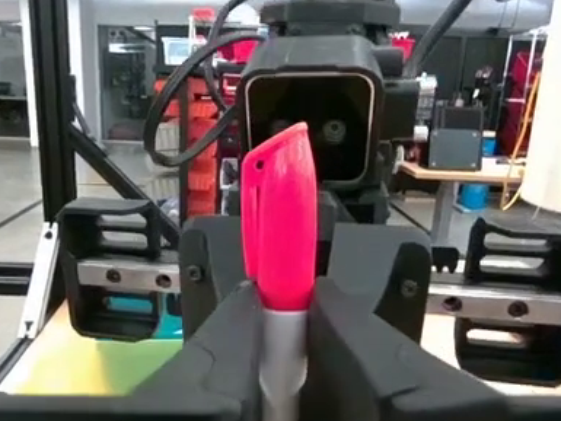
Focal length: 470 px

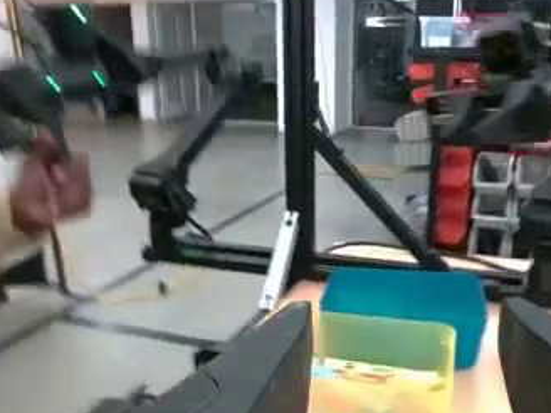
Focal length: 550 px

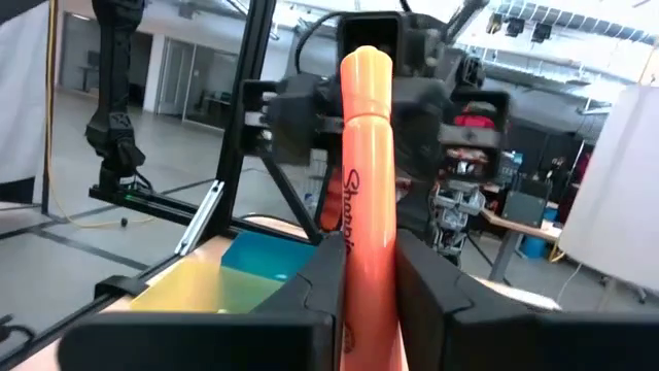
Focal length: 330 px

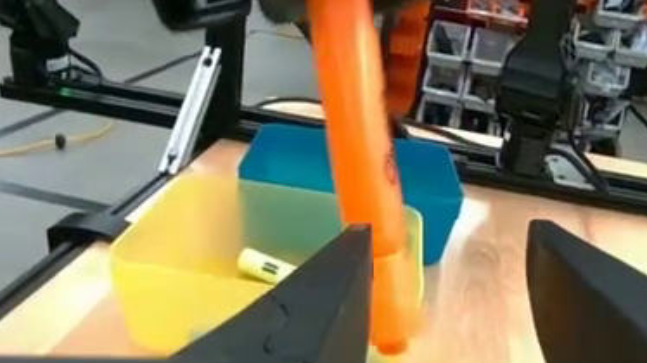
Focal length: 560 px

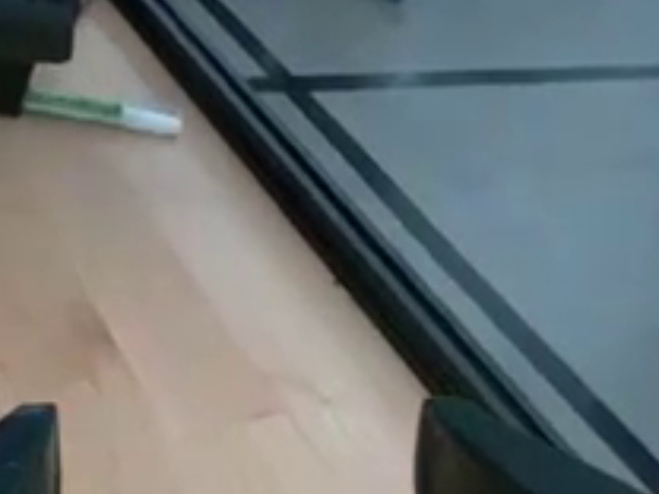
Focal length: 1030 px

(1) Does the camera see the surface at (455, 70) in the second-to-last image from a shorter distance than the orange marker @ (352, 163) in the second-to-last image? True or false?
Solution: False.
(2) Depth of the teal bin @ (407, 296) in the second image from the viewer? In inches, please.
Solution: About 26 inches.
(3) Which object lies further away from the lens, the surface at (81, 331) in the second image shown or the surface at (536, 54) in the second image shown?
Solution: The surface at (81, 331) in the second image shown.
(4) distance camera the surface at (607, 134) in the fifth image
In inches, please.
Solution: About 104 inches.
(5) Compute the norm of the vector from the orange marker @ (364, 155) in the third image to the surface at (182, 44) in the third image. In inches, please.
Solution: About 226 inches.
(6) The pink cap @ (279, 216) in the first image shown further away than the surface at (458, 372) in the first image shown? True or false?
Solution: True.
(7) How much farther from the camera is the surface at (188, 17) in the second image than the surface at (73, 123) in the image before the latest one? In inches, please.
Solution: 105 inches.
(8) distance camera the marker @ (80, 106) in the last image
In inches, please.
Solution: About 19 inches.
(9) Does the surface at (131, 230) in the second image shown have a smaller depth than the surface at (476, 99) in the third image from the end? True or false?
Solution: False.
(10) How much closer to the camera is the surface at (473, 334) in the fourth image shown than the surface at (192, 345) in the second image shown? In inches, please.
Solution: 74 inches.
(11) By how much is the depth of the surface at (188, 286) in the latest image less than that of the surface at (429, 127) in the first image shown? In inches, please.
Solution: 76 inches.
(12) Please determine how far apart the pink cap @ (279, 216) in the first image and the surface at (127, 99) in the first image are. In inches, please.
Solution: About 204 inches.
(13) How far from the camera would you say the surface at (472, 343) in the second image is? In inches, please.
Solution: About 22 inches.
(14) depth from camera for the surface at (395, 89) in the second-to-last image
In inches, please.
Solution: About 98 inches.
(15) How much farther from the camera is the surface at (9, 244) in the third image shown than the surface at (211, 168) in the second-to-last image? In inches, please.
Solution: 47 inches.
